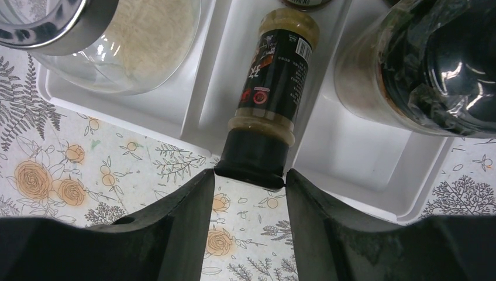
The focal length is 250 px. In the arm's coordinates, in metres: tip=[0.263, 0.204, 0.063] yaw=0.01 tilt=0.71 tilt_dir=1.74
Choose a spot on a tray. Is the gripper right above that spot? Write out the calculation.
Tray: pixel (371, 162)
Spot straight below the gripper: (249, 174)
Offset right in the picture ≈ 0.087 m
Offset up in the picture ≈ -0.006 m (as if seen from straight overhead; perspective puts the point's pixel above the landing spot)
Picture right, in the arm's axes = (cos(yaw), sin(yaw)) = (cos(0.01), sin(0.01)) = (1.000, 0.010)
Picture up, in the arm's axes = (-sin(yaw), cos(yaw)) = (-0.010, 1.000)
Move = offset right * picture right + offset up * picture up = 0.087 * (1.000, 0.010) + (-0.006) * (-0.010, 1.000) = (0.087, -0.005) m
New position = tip + move = (0.263, 0.204) + (0.087, -0.005) = (0.350, 0.199) m
Length of the move = sqrt(0.087^2 + (-0.005)^2) = 0.087 m
Lined up (within 0.02 m)? 0.087 >= 0.02, so no
